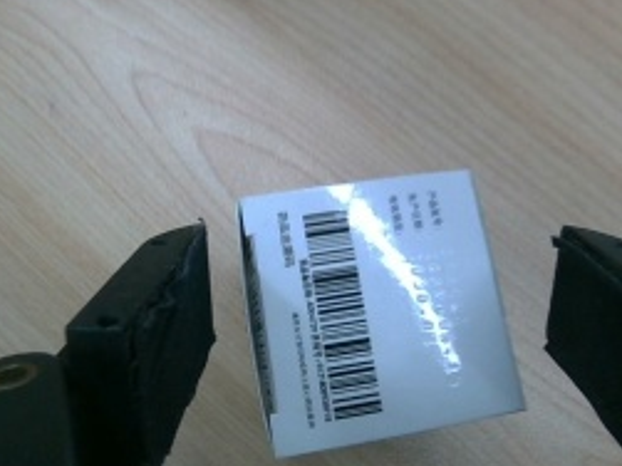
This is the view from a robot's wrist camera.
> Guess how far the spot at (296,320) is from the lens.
105 millimetres.
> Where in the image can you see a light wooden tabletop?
(58,78)
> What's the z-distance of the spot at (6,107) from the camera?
Its depth is about 164 millimetres.
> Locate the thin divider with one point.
No thin divider in view, so I can't say.
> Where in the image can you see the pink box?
There isn't a pink box in this view.
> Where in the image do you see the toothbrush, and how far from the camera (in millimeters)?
I don't see a toothbrush.
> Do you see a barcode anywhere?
Yes.
